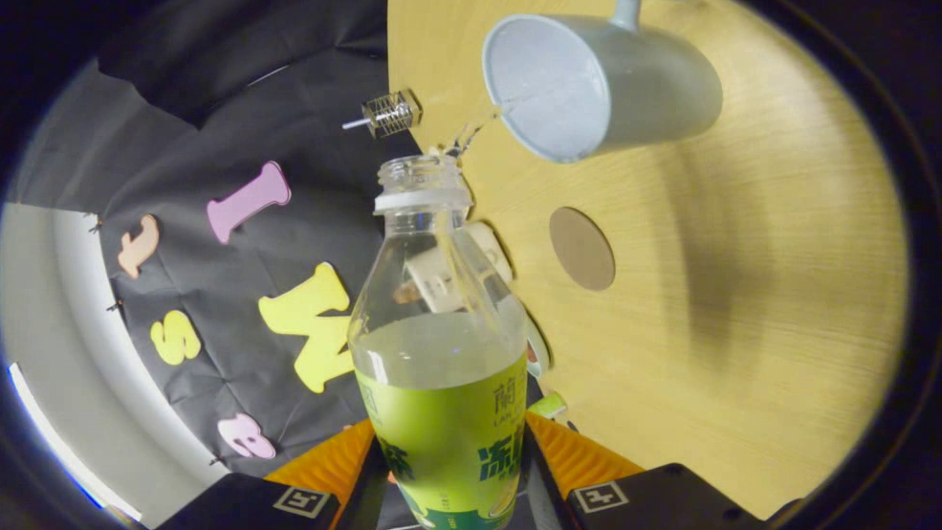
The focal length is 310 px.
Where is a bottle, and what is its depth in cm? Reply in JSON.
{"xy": [435, 337], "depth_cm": 7.8}
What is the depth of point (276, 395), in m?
0.788
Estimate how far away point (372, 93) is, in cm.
66.2
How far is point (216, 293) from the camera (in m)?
0.720
